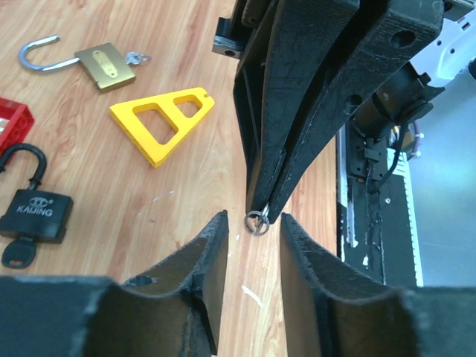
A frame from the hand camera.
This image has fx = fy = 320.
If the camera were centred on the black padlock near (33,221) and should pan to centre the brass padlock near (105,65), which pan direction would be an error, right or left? left
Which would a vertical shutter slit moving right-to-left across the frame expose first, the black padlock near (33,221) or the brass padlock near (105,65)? the brass padlock
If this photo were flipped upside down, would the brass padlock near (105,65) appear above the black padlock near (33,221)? no
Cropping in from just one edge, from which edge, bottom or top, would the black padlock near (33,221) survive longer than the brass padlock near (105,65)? top
